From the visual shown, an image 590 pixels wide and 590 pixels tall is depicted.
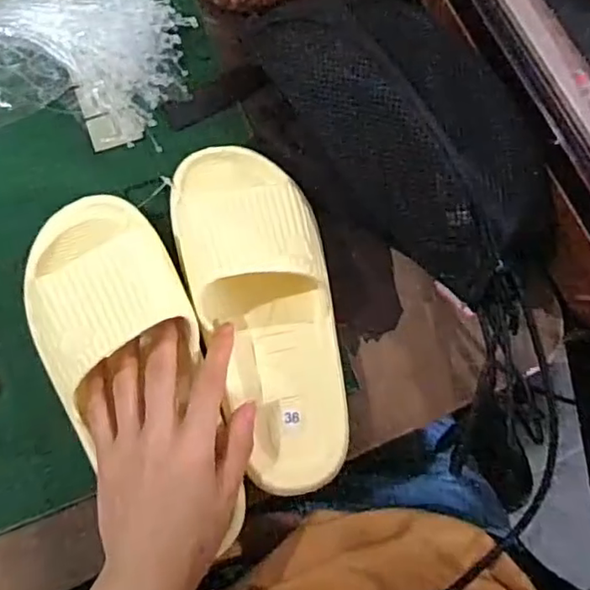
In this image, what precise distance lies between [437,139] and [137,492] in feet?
1.045

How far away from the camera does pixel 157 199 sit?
450 mm

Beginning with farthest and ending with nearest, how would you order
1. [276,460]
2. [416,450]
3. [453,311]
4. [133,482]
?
1. [416,450]
2. [453,311]
3. [276,460]
4. [133,482]

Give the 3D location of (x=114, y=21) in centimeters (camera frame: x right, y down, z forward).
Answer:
(-14.1, -21.4, 45.3)

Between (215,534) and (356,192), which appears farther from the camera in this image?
(356,192)

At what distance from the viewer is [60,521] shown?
1.340 ft

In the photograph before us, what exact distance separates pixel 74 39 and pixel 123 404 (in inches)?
11.28

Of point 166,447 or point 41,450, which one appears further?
point 41,450

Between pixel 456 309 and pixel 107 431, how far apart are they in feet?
0.861

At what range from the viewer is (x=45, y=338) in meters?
0.385

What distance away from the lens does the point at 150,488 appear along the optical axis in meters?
0.358

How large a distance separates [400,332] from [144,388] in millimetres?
192

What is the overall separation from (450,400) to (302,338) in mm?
121

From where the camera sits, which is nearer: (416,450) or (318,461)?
(318,461)

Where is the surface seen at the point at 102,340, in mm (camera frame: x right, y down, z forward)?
(-118, 28, 371)

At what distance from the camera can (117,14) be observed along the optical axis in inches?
17.88

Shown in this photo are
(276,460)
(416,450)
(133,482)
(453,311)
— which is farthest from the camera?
(416,450)

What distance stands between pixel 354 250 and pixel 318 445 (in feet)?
0.493

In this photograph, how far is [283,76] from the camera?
46.3 cm

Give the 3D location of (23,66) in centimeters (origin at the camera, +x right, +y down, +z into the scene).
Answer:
(-21.5, -18.1, 45.8)

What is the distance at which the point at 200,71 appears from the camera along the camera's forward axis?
48.5 centimetres

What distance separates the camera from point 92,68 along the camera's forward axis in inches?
18.01

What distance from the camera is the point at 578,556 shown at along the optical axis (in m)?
0.991
